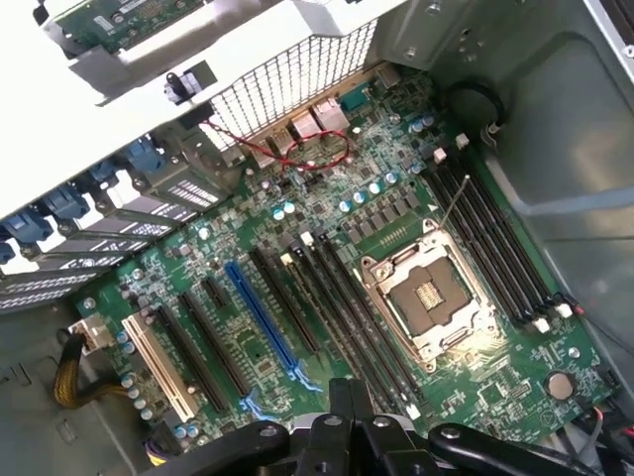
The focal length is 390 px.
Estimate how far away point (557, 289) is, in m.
0.301
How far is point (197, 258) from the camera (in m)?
0.295
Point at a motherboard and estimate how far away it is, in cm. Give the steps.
Position in the image: (338, 272)
Edge pixels: (173, 432), (517, 220)
Size in pixels = √((517 − 173)² + (432 − 220)²) = 404 px
True size ≈ 30.6 cm
Distance from the camera = focal length × true size ÷ size in pixels = 390 × 30.6 ÷ 404 = 29.5 cm
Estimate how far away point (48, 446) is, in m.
0.213
